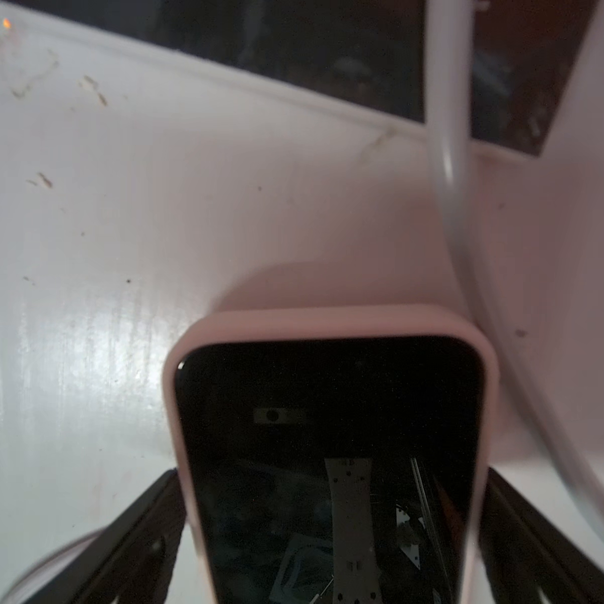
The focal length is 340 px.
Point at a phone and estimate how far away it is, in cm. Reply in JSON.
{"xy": [331, 409], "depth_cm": 7.8}
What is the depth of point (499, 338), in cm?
8.8
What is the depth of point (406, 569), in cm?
8.7
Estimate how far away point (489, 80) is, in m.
0.060
